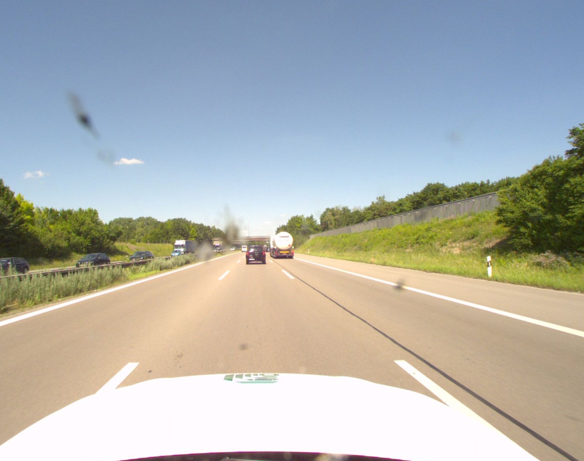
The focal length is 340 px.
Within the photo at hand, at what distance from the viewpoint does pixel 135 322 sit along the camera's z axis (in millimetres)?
6548

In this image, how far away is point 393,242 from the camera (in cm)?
4057

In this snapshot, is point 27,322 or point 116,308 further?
point 116,308

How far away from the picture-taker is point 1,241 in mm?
36357

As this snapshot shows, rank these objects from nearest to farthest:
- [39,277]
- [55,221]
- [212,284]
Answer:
1. [39,277]
2. [212,284]
3. [55,221]

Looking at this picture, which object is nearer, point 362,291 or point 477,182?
point 362,291

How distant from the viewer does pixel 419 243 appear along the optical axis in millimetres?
34489

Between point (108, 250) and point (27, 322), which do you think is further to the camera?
point (108, 250)

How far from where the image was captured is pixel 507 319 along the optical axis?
7453 mm

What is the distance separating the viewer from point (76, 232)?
56.5 meters

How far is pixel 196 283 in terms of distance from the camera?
14.3 m

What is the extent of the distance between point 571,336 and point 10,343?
918 cm

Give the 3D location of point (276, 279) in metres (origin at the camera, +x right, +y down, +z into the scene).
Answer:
(-0.85, 2.29, 15.95)

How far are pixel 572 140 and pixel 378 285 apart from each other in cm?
1153

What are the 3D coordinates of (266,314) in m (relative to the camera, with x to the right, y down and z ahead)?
(-0.61, 1.86, 7.53)

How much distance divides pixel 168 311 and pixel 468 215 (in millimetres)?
29898

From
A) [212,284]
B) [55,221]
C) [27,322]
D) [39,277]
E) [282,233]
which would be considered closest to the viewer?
[27,322]

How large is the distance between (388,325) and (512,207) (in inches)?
664

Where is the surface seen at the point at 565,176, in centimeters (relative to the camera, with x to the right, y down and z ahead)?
(1197, -230, 1713)

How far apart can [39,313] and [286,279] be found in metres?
10.2

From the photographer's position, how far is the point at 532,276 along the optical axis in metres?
14.0

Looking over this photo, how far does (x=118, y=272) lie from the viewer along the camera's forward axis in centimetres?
1507

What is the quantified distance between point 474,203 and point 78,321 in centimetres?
3202
